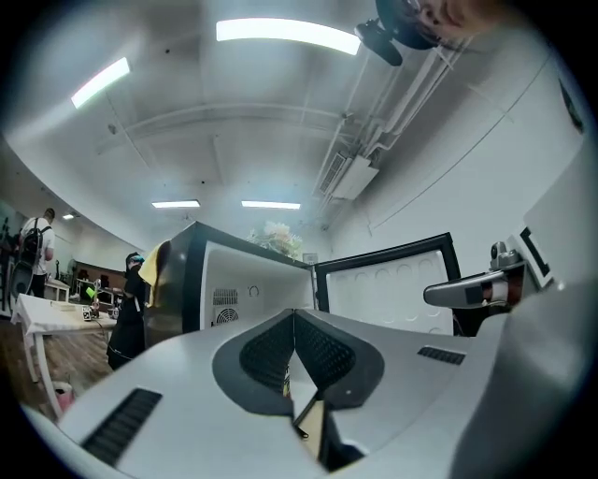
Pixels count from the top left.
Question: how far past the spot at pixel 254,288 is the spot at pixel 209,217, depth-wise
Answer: 3.47 meters

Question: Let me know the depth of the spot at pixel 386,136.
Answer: 1.55 meters

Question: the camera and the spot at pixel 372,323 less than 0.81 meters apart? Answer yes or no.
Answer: Yes

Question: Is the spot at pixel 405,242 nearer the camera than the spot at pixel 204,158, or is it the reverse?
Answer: The spot at pixel 405,242

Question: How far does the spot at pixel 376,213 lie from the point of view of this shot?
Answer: 2.55 meters

